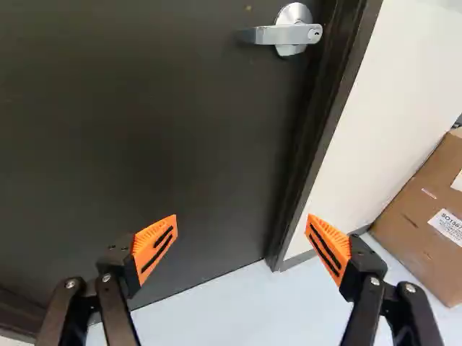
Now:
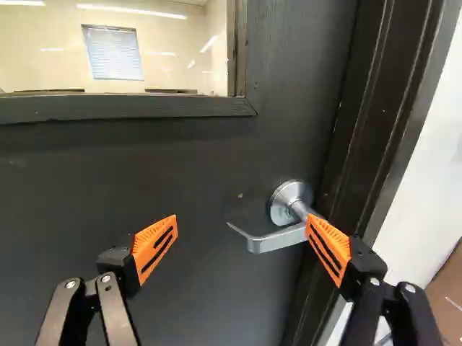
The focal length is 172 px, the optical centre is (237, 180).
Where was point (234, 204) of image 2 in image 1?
[243, 19]
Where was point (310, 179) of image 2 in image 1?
[310, 6]
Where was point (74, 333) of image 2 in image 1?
on the gripper
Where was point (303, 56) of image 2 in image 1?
out of view
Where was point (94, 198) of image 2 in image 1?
out of view
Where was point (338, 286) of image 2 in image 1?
on the gripper
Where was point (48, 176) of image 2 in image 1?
out of view
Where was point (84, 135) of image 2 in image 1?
out of view
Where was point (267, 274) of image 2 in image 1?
[269, 115]
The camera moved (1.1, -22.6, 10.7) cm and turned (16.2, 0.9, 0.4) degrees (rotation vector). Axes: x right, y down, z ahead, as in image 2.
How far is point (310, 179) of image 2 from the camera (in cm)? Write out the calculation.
Same point in image 1: (310, 6)
Lens distortion: small
With the camera's turn undone = (310, 6) rotated by (-16.2, -0.9, -0.4) degrees = (292, 84)
Disparity in y = 84 - 179 = -95 px
Pixels from centre = 84 - 180 = -96 px
Depth = (focal length * move down - pixels from centre * move ahead) / disparity = (172 * (-22.6) - (-96) * 10.7) / (-95) = (-3887.2 - (-1027.2)) / (-95) = -2860 / (-95) = 30.1 cm
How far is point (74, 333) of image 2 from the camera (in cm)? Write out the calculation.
Same point in image 1: it moves with the camera, so can't triangulate
Depth by eye: about 8.5 cm
